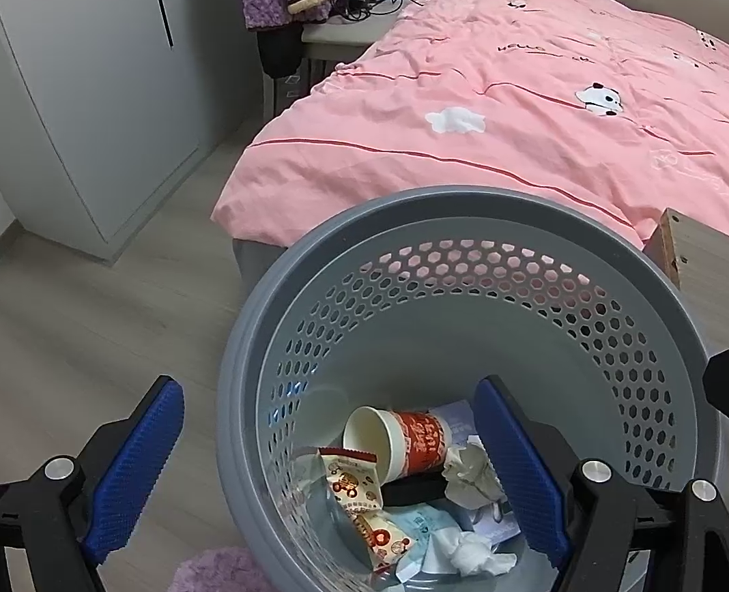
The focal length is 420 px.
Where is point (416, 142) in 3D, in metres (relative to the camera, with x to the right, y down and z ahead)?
(0.063, -0.180, 0.472)

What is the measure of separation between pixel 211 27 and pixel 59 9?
605 millimetres

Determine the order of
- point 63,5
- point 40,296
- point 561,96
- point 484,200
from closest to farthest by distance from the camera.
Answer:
point 484,200, point 561,96, point 63,5, point 40,296

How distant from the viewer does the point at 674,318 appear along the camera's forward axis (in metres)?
0.199

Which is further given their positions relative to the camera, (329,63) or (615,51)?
(329,63)

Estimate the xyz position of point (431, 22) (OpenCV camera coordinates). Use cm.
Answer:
(17.3, -64.4, 83.7)

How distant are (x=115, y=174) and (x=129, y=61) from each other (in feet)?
1.098

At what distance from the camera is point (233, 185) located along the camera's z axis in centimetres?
55.2

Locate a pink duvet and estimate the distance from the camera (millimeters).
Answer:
(564, 103), 536 millimeters

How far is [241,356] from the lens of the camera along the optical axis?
6.95 inches

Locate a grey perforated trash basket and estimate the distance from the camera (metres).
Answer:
[463, 224], 0.266 metres

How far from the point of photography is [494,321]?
1.045 ft

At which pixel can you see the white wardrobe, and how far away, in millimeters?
[52, 20], 609 millimeters

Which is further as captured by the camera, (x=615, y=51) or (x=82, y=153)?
(x=82, y=153)

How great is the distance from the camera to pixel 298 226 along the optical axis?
1.584ft

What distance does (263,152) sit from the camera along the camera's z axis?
53.9 centimetres

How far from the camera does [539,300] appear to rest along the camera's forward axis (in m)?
0.291

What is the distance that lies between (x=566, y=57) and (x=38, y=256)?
63.62 inches

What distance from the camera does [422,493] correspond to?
0.341 meters

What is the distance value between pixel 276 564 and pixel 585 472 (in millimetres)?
108
